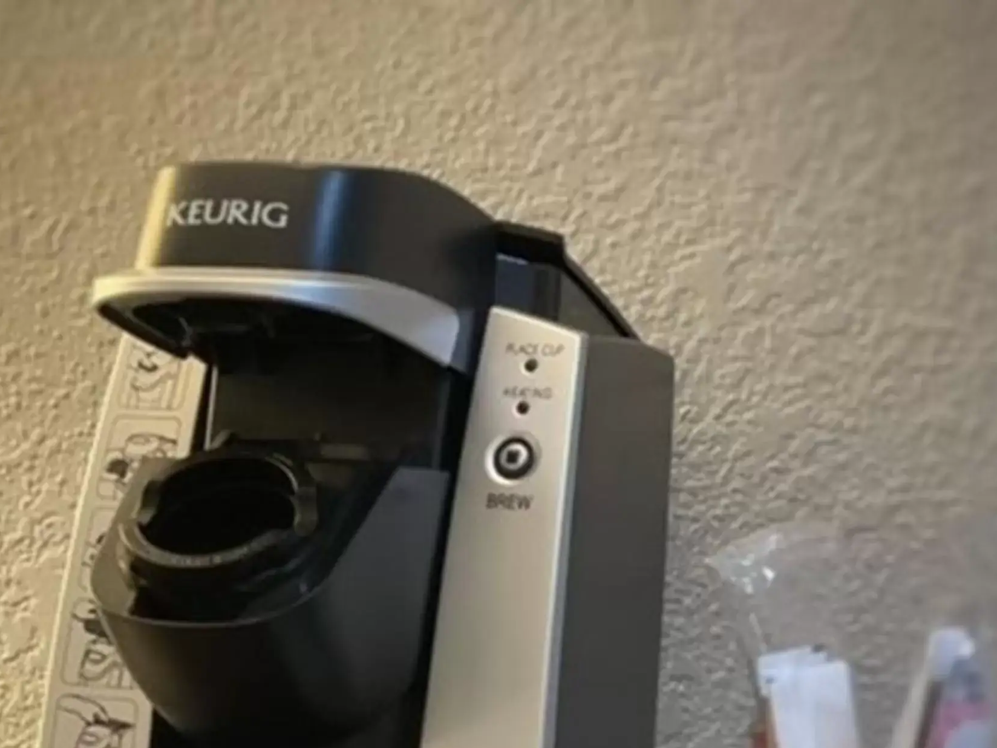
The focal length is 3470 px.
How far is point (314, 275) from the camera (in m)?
0.99
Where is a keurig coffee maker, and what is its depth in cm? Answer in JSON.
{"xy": [343, 694], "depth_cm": 101.5}
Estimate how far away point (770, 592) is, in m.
1.10
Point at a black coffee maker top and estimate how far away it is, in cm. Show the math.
Location: (305, 256)
Opposite edges: (98, 282), (493, 256)
Size in the image = √((493 − 98)² + (282 − 256)²) = 396 px
Physical size ≈ 11.4 cm
Depth = focal length × physical size / size in the image = 3470 × 11.4 / 396 = 99.9 cm
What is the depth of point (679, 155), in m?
1.18
